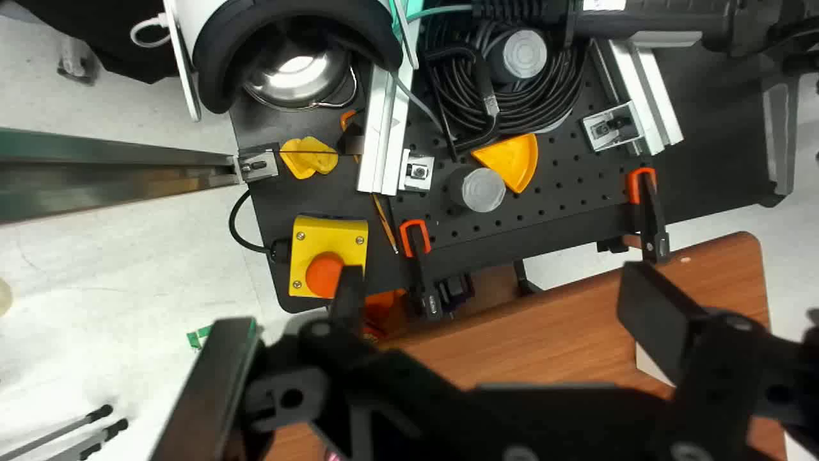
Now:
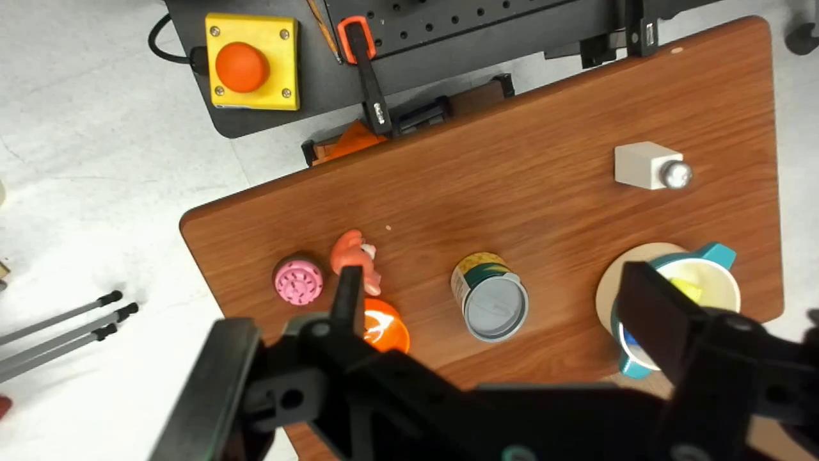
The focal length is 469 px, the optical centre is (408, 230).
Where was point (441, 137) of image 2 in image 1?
[485, 325]
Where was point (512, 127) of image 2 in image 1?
[547, 318]
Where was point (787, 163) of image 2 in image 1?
hidden
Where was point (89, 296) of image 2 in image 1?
[78, 410]
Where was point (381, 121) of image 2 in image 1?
[434, 311]
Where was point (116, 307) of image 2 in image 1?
[105, 423]
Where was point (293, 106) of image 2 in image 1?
hidden
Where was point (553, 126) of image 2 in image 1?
[582, 318]
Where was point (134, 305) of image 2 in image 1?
[124, 421]
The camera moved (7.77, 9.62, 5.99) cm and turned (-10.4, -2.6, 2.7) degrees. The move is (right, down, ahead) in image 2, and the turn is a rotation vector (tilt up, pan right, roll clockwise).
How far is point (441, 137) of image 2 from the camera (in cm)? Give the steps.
Match in image 1: (485, 325)
Lens distortion: small
With the camera's turn undone = (485, 325) rotated by (10.4, 2.6, -2.7) degrees = (508, 235)
Disparity in y = 235 - 137 = 98 px
Pixels from centre = 235 - 230 = 5 px
Depth = (focal length * move down - pixels from centre * move ahead) / disparity = (469 * 9.62 - 5 * 5.99) / 98 = (4511.78 - 29.95) / 98 = 4481.83 / 98 = 45.7 cm
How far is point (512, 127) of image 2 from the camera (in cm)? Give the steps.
Match in image 1: (547, 318)
Lens distortion: small
With the camera's turn undone = (547, 318) rotated by (10.4, 2.6, -2.7) degrees = (570, 225)
Disparity in y = 225 - 127 = 98 px
Pixels from centre = 225 - 230 = -5 px
Depth = (focal length * move down - pixels from centre * move ahead) / disparity = (469 * 9.62 - (-5) * 5.99) / 98 = (4511.78 - (-29.95)) / 98 = 4541.73 / 98 = 46.3 cm
